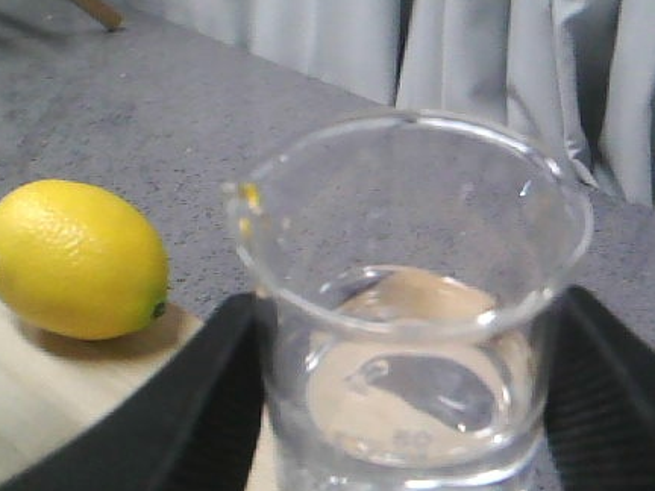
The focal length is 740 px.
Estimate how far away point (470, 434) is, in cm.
10.7
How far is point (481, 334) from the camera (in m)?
0.10
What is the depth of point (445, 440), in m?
0.10
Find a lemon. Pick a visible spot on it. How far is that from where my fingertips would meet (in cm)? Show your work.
Where the fingertips would meet: at (414, 343), depth: about 11.7 cm
Lemon: at (82, 264), depth: about 30.3 cm
Ahead = object depth - fingertip depth = 30.3 - 11.7 = 18.6 cm
Right of the fingertips: about -13.3 cm
Down from the fingertips: about 1.8 cm
Total distance = sqrt(ahead^2 + right^2 + down^2) = sqrt(18.6^2 + (-13.3)^2 + 1.8^2) = 22.9 cm
